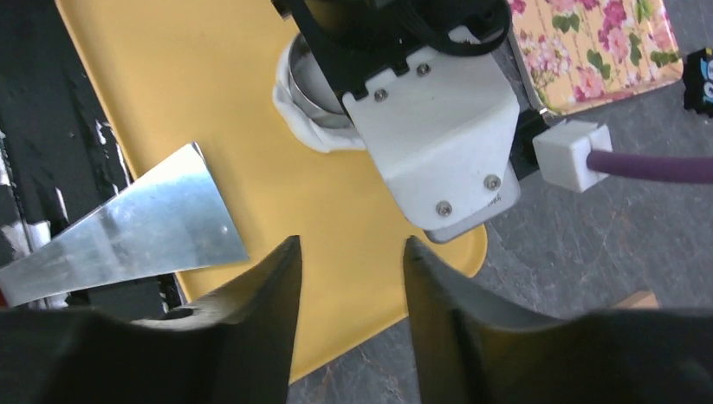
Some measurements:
### Could you estimate how far the surface at column 307, row 257 is from the camera in inches?
10.6 in

### Which one's further back, the surface at column 653, row 144 or the surface at column 426, row 162?
the surface at column 653, row 144

### Please estimate how far the surface at column 239, row 199 lies from the surface at column 426, row 162. Use inches.
6.5 in

### Who's closer to the camera, the surface at column 104, row 183 or the surface at column 683, row 31?
the surface at column 104, row 183

